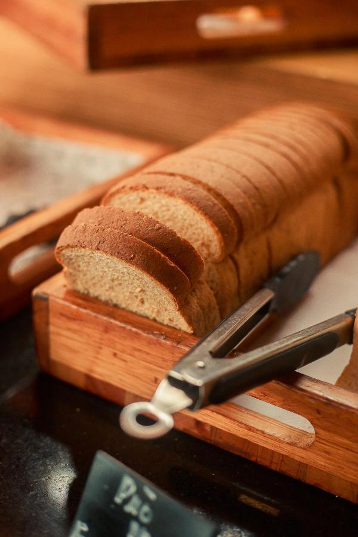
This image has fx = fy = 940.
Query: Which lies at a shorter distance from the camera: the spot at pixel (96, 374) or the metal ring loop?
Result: Looking at the spot at pixel (96, 374) and the metal ring loop, the camera sits closer to the metal ring loop.
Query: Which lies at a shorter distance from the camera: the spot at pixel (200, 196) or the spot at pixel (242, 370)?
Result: Looking at the spot at pixel (200, 196) and the spot at pixel (242, 370), the camera sits closer to the spot at pixel (242, 370).
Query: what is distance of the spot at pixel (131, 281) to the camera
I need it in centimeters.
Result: By my estimate, the spot at pixel (131, 281) is 76.0 cm from the camera.
